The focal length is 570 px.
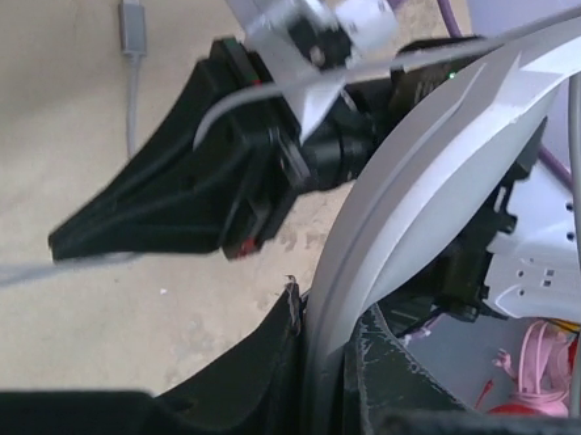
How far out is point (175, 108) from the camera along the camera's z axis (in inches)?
10.59

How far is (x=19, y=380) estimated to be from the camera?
16.38 inches

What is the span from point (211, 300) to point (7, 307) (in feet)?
0.53

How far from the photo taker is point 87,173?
426 millimetres

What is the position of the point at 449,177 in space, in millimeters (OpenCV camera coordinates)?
(29, -7, 100)

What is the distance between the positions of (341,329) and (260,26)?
13.3 centimetres

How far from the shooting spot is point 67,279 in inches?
16.85

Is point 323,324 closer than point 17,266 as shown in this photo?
Yes

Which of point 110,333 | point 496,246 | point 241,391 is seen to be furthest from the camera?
point 110,333

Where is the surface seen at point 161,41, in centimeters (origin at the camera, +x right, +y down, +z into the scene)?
(-9.8, -13.7, 44.8)

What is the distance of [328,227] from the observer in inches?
23.49

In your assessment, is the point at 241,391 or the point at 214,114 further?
the point at 214,114

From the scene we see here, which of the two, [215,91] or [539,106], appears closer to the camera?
[539,106]

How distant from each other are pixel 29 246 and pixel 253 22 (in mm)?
277

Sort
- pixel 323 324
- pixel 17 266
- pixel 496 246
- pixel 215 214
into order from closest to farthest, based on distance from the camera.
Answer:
pixel 323 324
pixel 215 214
pixel 496 246
pixel 17 266

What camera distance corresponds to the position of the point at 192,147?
0.27m

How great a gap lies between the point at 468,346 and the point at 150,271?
0.53 meters

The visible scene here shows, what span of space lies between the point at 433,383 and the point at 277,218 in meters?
0.20

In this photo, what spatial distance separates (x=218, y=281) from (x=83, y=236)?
9.48 inches

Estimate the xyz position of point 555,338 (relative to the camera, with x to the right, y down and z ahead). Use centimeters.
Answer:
(44.2, 20.3, 89.4)

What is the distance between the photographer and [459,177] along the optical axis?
107 millimetres

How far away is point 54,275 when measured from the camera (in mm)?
421

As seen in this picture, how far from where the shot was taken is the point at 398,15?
624 mm
